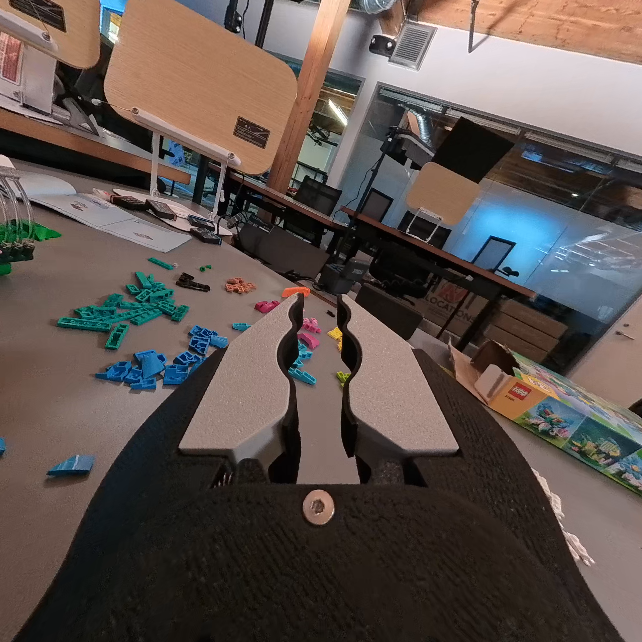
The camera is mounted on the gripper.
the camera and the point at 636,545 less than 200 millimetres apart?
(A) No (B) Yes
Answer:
(A) No
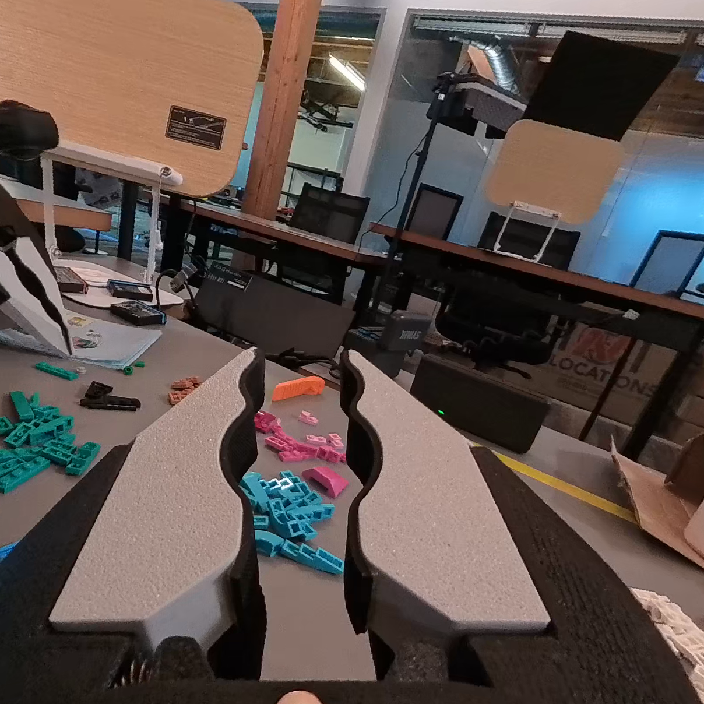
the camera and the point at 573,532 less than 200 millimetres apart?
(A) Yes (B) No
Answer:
(A) Yes
